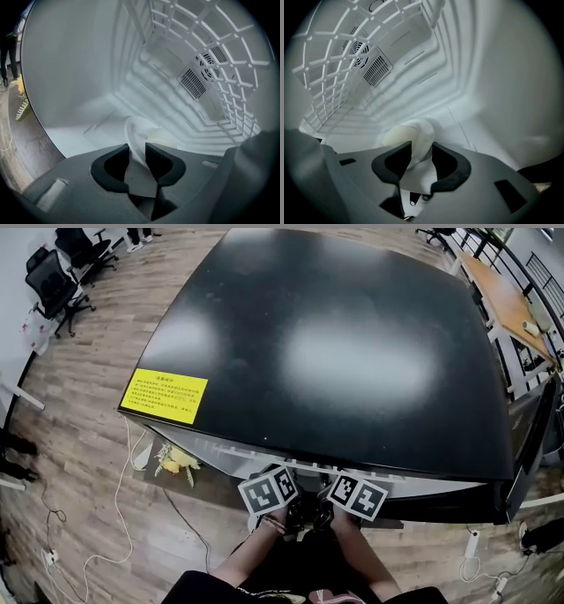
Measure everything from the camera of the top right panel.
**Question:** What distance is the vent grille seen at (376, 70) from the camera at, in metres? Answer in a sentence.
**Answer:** The z-distance from the camera to the vent grille seen at (376, 70) is 0.145 m.

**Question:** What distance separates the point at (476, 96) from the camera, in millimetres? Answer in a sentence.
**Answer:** In this image, the depth of the point at (476, 96) is roughly 96 mm.

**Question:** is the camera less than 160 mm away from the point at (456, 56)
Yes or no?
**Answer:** yes

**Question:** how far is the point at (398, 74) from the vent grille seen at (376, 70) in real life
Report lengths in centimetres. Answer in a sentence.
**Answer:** A straight line from the vent grille seen at (376, 70) to the point at (398, 74) would be 6.4 cm long.

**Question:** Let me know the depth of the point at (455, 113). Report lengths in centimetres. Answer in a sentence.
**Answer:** The z-distance from the camera to the point at (455, 113) is 13.6 cm.

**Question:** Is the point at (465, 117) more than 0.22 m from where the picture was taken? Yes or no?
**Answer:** no

